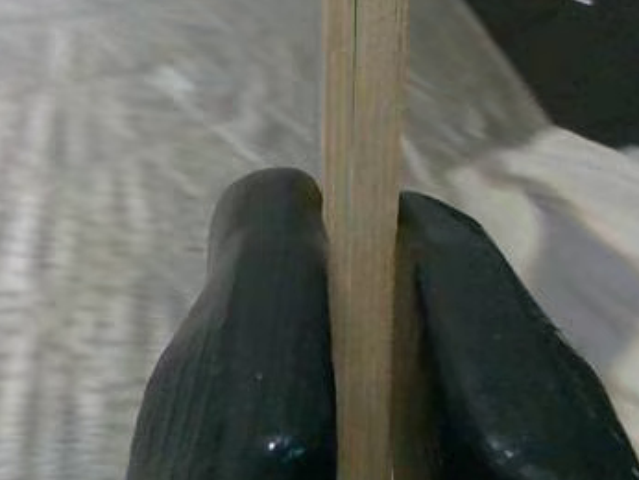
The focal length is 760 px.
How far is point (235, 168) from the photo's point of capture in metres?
0.702

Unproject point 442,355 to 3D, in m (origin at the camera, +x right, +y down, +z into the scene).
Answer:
(0.011, 0.010, 0.067)

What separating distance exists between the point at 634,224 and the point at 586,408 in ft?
2.202

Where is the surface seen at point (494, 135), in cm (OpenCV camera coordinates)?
(24.0, -14.3, 102.5)

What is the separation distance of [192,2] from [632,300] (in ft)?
1.962

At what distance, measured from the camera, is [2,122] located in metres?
0.601

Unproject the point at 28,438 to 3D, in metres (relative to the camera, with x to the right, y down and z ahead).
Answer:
(-0.165, 0.112, 0.434)

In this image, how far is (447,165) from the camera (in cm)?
90.8

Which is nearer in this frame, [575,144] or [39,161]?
[39,161]

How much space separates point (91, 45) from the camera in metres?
0.736

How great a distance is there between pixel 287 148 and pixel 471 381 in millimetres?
714

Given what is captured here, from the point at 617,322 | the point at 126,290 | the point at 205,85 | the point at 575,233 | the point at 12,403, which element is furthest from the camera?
the point at 205,85

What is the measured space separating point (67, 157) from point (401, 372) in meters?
0.577

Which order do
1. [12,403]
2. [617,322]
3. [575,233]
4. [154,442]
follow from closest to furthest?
1. [154,442]
2. [12,403]
3. [617,322]
4. [575,233]

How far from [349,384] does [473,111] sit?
1011mm

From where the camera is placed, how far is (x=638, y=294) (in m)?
0.629

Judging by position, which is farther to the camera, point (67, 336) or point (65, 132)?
point (65, 132)

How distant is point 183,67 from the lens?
788 mm

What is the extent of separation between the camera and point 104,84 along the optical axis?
2.299ft

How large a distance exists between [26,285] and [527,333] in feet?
1.595

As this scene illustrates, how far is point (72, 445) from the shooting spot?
0.444 m

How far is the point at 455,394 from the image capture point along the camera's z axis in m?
0.065
